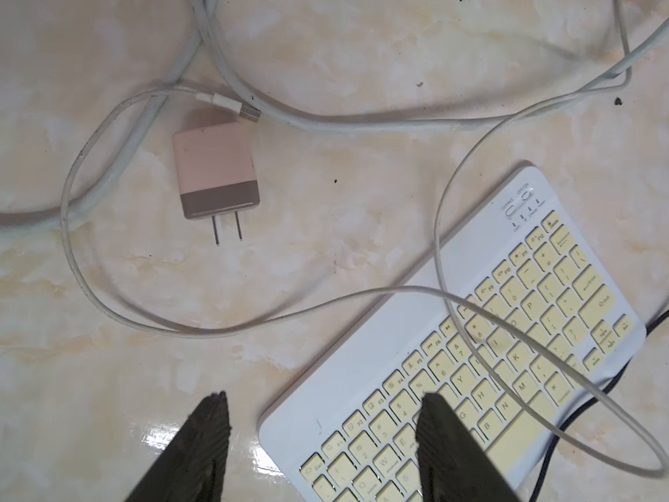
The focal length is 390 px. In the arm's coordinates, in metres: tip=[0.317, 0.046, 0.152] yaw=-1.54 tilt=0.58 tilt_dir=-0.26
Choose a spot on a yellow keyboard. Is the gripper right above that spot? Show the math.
Yellow keyboard: at (448, 367)
Spot straight below the gripper: (276, 311)
Gap right in the picture ≈ 0.110 m
Gap up in the picture ≈ -0.037 m
Picture right, in the arm's axes = (cos(yaw), sin(yaw)) = (cos(-1.54), sin(-1.54)) = (0.031, -1.000)
Picture up, in the arm's axes = (-sin(yaw), cos(yaw)) = (1.000, 0.031)
Move = gap right × picture right + gap up × picture up = 0.110 × (0.031, -1.000) + (-0.037) × (1.000, 0.031) = (-0.034, -0.111) m
New position = tip + move = (0.317, 0.046) + (-0.034, -0.111) = (0.283, -0.065) m
Distance to move = √((-0.034)² + (-0.111)²) = 0.116 m
Lined up (within 0.02 m)? 0.116 ≥ 0.02, so no
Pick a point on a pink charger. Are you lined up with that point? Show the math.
Pink charger: at (217, 169)
Spot straight below the gripper: (276, 311)
Gap right in the picture ≈ -0.034 m
Gap up in the picture ≈ 0.076 m
Picture right, in the arm's axes = (cos(yaw), sin(yaw)) = (cos(-1.54), sin(-1.54)) = (0.031, -1.000)
Picture up, in the arm's axes = (-sin(yaw), cos(yaw)) = (1.000, 0.031)
Move = gap right × picture right + gap up × picture up = -0.034 × (0.031, -1.000) + 0.076 × (1.000, 0.031) = (0.075, 0.036) m
New position = tip + move = (0.317, 0.046) + (0.075, 0.036) = (0.392, 0.082) m
Distance to move = √(0.075² + 0.036²) = 0.083 m
Lined up (within 0.02 m)? 0.083 ≥ 0.02, so no
